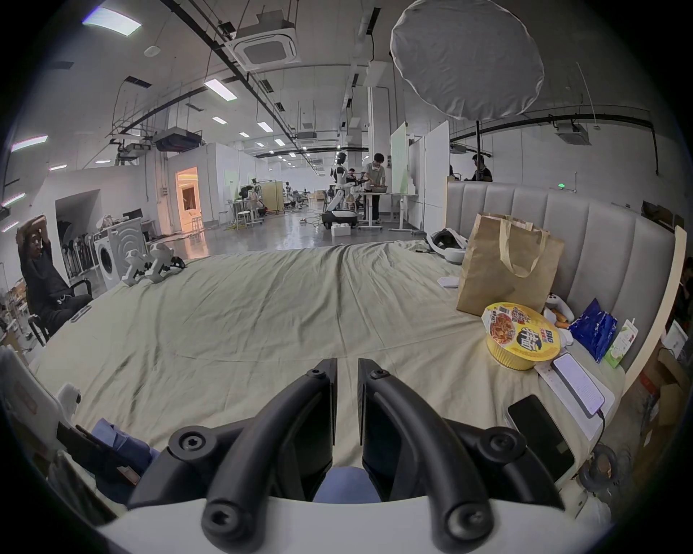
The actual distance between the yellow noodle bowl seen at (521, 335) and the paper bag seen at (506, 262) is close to 144 millimeters.
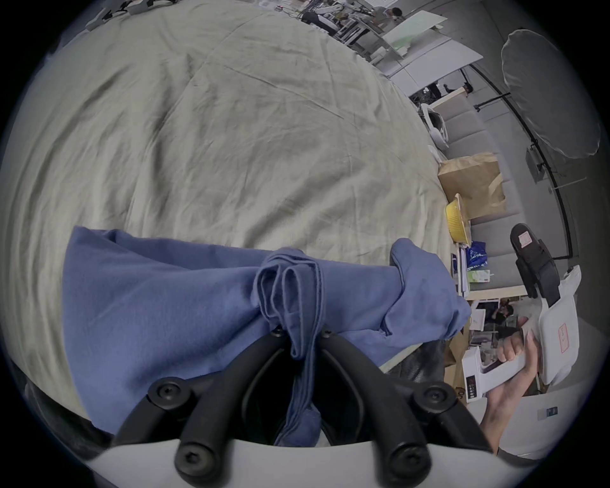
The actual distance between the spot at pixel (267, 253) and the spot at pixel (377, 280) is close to 105 millimeters.
